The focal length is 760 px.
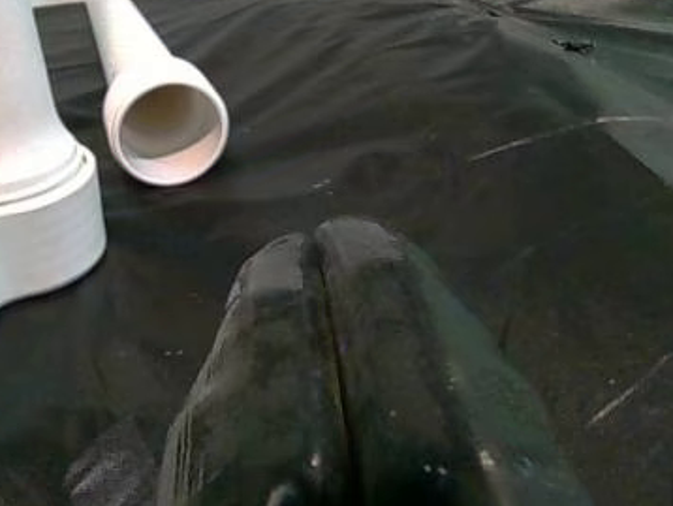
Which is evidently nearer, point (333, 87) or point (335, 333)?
point (335, 333)

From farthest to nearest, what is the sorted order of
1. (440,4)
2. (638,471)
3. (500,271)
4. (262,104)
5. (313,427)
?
(440,4)
(262,104)
(500,271)
(638,471)
(313,427)

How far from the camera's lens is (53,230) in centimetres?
23.5

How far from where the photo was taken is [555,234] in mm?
284

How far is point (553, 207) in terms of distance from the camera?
0.30m

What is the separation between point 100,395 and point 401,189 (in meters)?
0.15

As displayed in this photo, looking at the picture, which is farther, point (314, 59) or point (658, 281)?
point (314, 59)

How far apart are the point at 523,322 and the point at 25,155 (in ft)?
0.53

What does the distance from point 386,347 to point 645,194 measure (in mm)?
267

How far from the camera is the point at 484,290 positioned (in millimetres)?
255

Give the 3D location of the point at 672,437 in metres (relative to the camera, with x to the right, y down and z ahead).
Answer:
(0.082, 0.045, 0.204)

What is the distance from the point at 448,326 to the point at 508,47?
38.5 cm

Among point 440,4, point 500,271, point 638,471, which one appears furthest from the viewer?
point 440,4

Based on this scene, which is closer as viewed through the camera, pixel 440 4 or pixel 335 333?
pixel 335 333

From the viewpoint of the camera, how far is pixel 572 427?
0.679 feet

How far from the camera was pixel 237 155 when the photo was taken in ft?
1.09

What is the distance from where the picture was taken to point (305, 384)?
0.212 ft

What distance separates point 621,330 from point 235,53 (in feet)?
0.90

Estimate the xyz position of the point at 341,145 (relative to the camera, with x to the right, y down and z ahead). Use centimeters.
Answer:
(0.2, -4.8, 33.8)

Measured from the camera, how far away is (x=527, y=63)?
40.7cm

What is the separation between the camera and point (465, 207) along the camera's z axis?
296mm

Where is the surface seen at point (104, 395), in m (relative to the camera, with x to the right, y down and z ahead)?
(-0.065, 0.040, 0.211)
